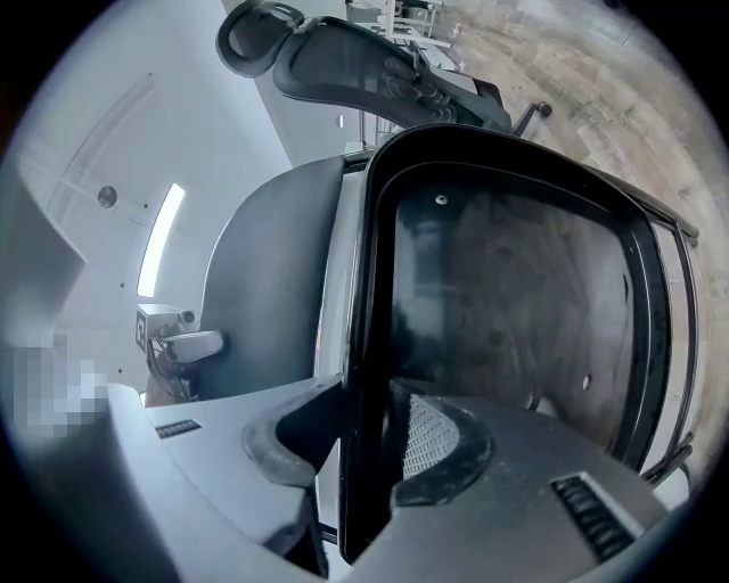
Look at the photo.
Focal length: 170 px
Q: Tell me how far into the scene pixel (291, 165) sits, measured from the camera.
(A) 1.58 metres
(B) 2.27 metres
(C) 3.26 metres
A: B
Q: Pixel (264, 167) is less than 5 metres from camera, true?
(A) No
(B) Yes
A: B
Q: Taking depth into account, what's the distance between pixel (264, 167) and pixel (291, 165)?
(A) 0.27 metres
(B) 0.50 metres
A: B
